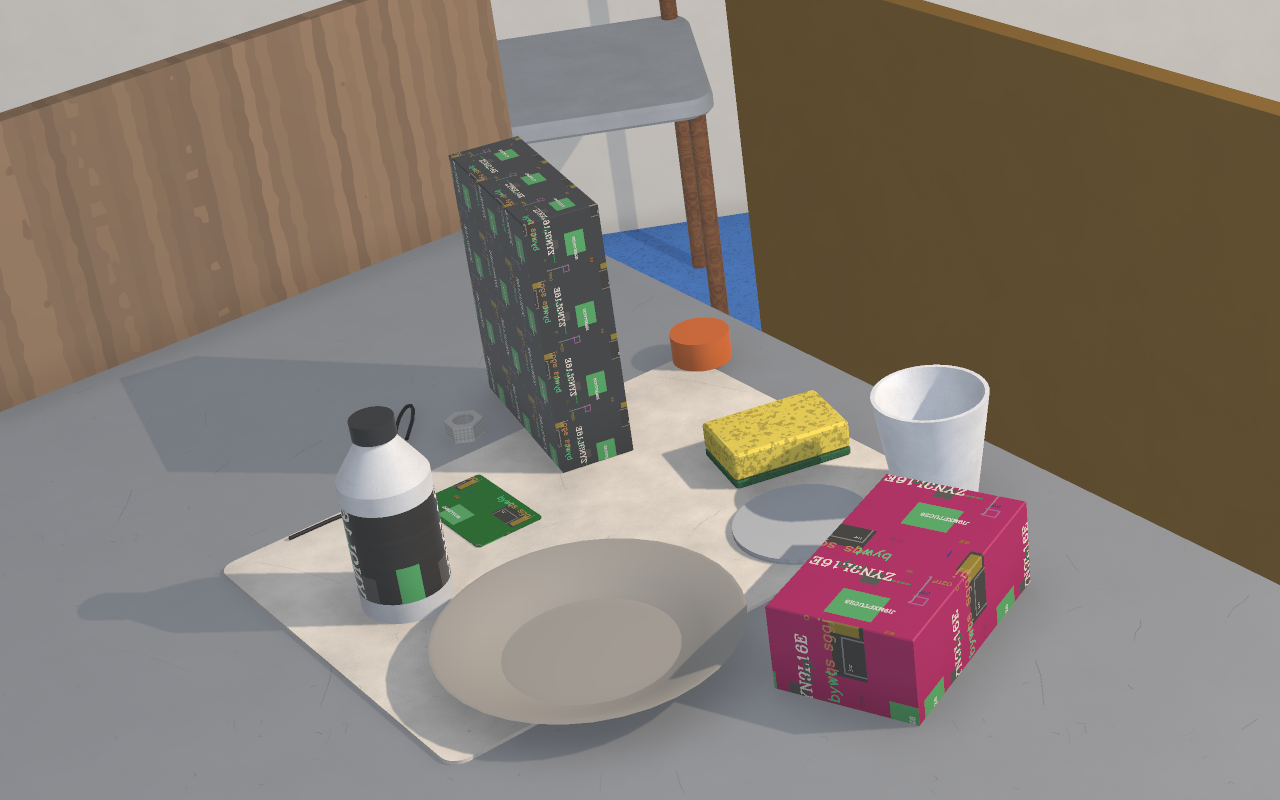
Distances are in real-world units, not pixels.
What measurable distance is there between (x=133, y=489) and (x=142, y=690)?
27.1cm

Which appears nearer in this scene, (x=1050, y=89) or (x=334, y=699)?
(x=334, y=699)

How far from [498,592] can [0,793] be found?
33.2cm

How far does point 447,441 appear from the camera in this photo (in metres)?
1.683

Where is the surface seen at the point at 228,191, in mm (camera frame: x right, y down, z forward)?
(-345, -175, 1876)

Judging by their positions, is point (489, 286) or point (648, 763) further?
point (489, 286)

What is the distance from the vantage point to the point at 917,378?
152.2 centimetres

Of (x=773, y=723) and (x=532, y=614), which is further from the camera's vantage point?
(x=532, y=614)

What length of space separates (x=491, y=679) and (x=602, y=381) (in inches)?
11.31

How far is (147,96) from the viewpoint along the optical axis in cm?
180.5

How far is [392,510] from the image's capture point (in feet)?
4.686

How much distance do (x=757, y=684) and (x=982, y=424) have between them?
0.247 metres

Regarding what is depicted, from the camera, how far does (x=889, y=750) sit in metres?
1.294

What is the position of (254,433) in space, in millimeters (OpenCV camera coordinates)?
(-298, 26, 1733)

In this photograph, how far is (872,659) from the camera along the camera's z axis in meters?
1.305

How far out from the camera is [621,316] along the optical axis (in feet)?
6.011

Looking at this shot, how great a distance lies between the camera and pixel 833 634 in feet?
4.304
